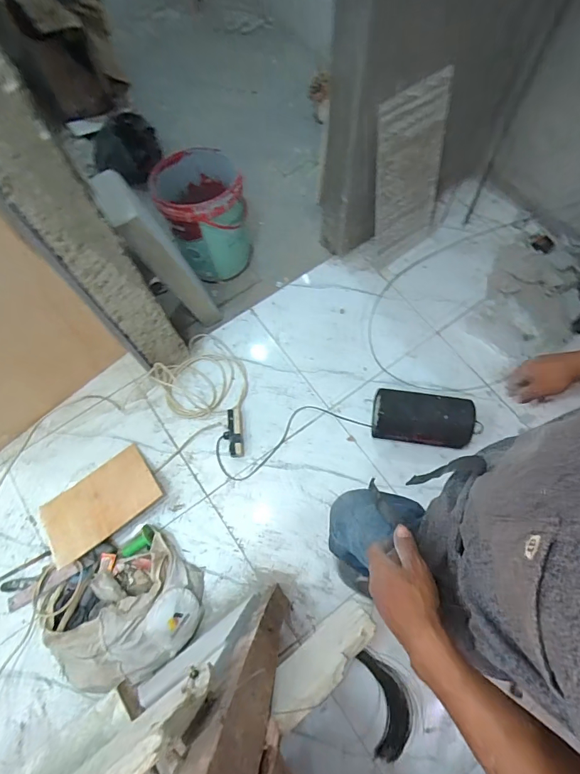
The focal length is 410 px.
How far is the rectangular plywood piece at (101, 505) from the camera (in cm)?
126.0
